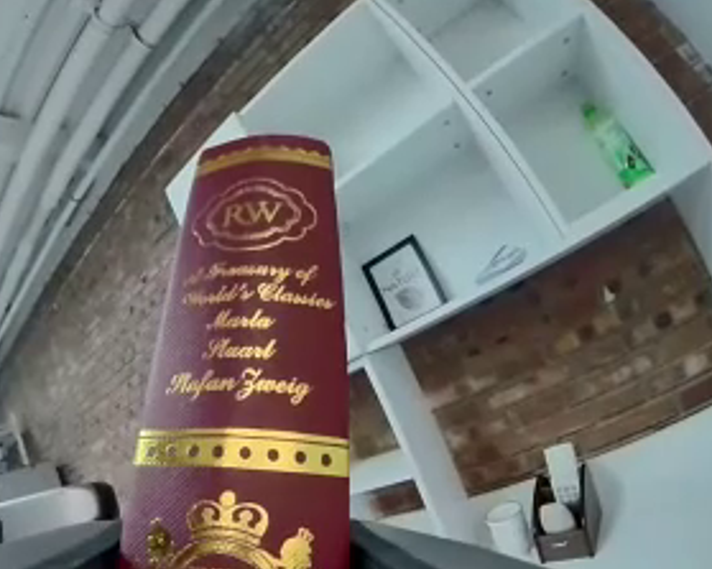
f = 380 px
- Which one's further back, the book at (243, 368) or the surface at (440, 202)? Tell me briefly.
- Probably the surface at (440, 202).
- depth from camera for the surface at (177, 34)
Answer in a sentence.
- I'd estimate 1194 mm.
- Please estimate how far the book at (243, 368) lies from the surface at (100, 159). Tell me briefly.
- Roughly 1808 mm.
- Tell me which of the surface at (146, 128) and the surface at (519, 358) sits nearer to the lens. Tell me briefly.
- The surface at (519, 358).
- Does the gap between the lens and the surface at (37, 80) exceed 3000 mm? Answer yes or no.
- No.
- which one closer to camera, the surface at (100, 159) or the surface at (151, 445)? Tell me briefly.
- The surface at (151, 445).
